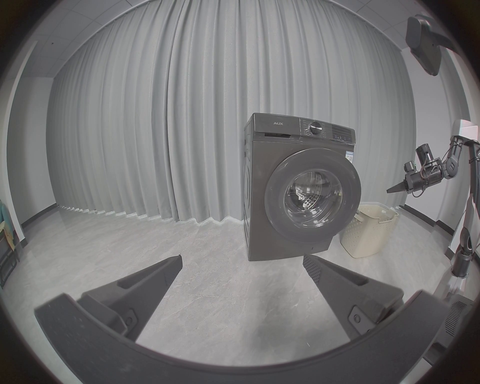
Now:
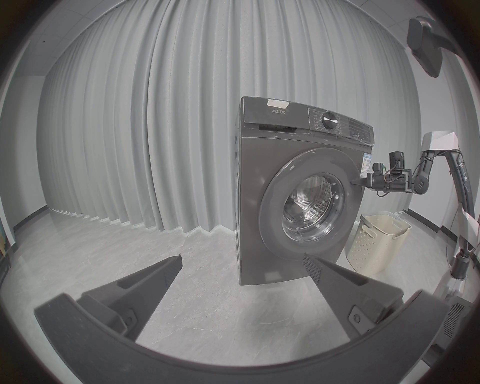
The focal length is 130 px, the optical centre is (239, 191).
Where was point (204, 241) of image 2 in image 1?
[216, 229]
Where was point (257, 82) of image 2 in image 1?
[262, 93]
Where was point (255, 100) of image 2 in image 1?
[262, 115]
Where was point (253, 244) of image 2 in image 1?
[261, 221]
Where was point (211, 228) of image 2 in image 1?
[222, 218]
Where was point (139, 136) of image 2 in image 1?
[159, 137]
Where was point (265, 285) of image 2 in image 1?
[269, 261]
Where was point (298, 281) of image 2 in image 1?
[297, 259]
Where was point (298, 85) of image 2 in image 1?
[296, 94]
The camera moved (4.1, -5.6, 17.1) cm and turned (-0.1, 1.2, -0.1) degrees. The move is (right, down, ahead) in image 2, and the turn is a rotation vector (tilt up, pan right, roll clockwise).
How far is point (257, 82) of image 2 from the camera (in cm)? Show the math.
In image 1: (262, 93)
Lens distortion: too large to triangulate
Depth by eye ≈ 69.8 cm
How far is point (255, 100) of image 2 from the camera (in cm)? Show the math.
In image 1: (262, 115)
Lens distortion: too large to triangulate
Depth by eye ≈ 33.3 cm
